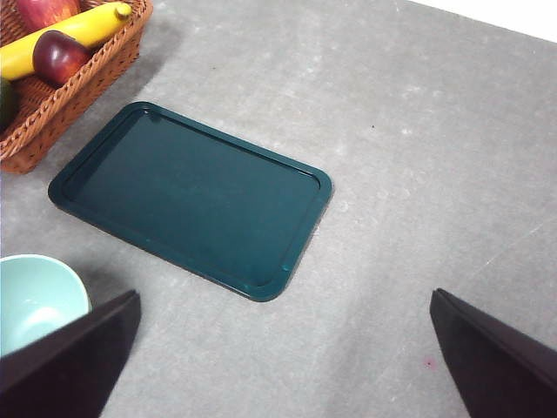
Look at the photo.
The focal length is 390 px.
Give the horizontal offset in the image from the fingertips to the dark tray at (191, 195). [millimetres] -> left by 100 millimetres
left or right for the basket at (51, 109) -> left
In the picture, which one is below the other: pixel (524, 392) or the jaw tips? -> pixel (524, 392)
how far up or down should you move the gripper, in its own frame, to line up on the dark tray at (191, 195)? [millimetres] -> down by 67 millimetres
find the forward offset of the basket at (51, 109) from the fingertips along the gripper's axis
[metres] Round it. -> about 0.30 metres
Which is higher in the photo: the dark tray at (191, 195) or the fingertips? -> the dark tray at (191, 195)
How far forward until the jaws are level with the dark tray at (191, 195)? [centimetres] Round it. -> about 29 centimetres
